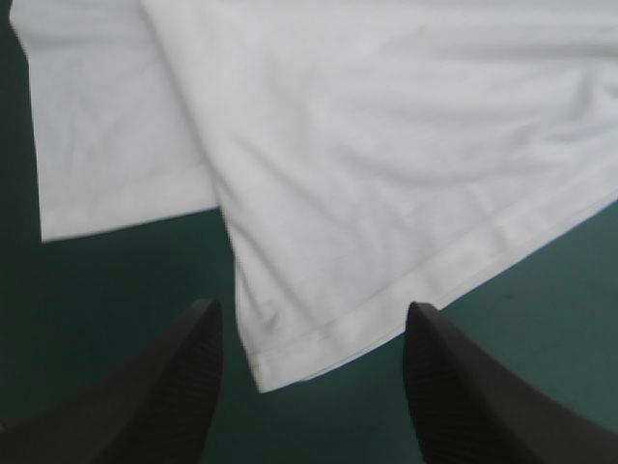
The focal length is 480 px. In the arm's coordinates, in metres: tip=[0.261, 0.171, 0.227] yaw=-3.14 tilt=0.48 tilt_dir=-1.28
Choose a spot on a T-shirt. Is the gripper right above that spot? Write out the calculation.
T-shirt: at (387, 145)
Spot straight below the gripper: (346, 292)
Gap right in the image ≈ 0.021 m
Gap up in the image ≈ 0.083 m
Image right, in the arm's axes = (cos(yaw), sin(yaw)) = (cos(-3.14), sin(-3.14)) = (-1.000, -0.002)
Image up, in the arm's axes = (-sin(yaw), cos(yaw)) = (0.002, -1.000)
Move = gap right × image right + gap up × image up = 0.021 × (-1.000, -0.002) + 0.083 × (0.002, -1.000) = (-0.021, -0.083) m
New position = tip + move = (0.261, 0.171) + (-0.021, -0.083) = (0.240, 0.088) m
Length of the move = √((-0.021)² + (-0.083)²) = 0.086 m
Lined up (within 0.02 m)? 0.086 ≥ 0.02, so no
